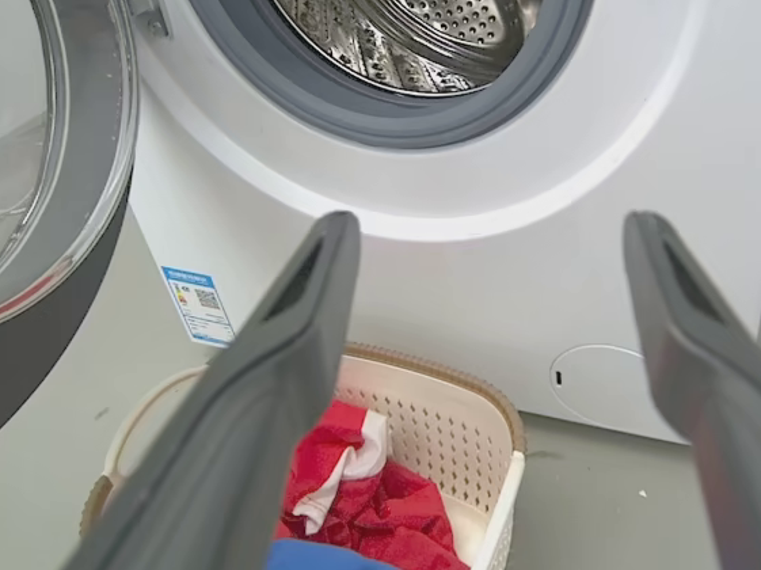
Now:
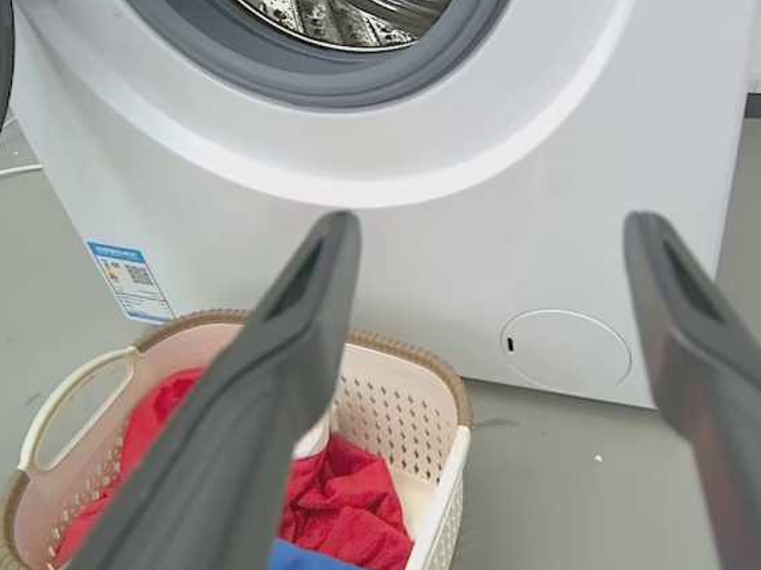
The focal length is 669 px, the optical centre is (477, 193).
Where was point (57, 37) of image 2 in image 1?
[154, 78]
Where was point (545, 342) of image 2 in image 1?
[592, 377]
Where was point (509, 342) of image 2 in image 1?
[557, 376]
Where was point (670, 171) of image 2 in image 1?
[717, 212]
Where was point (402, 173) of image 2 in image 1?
[462, 210]
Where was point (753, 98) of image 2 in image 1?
out of view
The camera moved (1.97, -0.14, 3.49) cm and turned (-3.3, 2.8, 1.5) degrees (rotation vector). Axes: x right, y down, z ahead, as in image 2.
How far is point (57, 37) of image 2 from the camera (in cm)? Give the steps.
Match in image 1: (154, 78)
Lens distortion: small
Corrected for the turn = (154, 78) rotated by (3.3, -2.8, -1.5) degrees = (105, 44)
Parallax in x = 105 - 57 = 48 px
Pixels from centre = 105 - 477 = -372 px
Depth = (focal length * move right - pixels from centre * move ahead) / parallax = (669 * 1.97 - (-372) * 3.49) / 48 = (1317.93 - (-1298.28)) / 48 = 2616.21 / 48 = 54.5 cm
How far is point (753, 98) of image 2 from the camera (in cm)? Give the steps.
Match in image 1: out of view, so can't triangulate
Depth: about 102.1 cm
